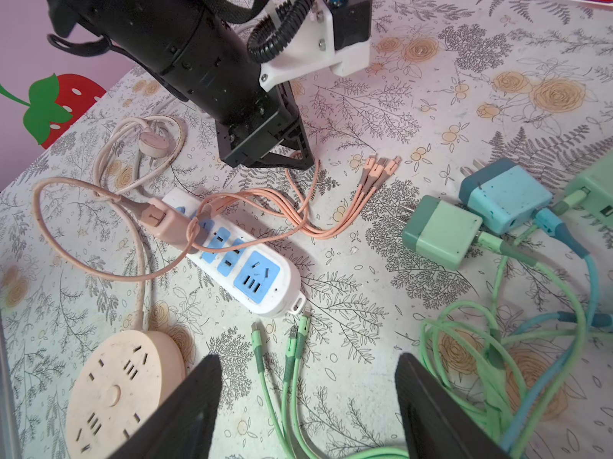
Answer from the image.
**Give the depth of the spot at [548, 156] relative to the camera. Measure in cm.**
Roughly 21.9 centimeters from the viewpoint.

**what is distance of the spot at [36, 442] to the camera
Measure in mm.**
265 millimeters, roughly.

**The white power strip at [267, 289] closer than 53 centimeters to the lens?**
Yes

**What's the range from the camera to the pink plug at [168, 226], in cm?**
Roughly 21.9 centimeters from the viewpoint.

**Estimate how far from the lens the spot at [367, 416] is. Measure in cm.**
I'd estimate 19.0 centimeters.

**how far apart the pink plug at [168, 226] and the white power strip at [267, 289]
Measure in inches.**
Estimated: 3.9 inches.

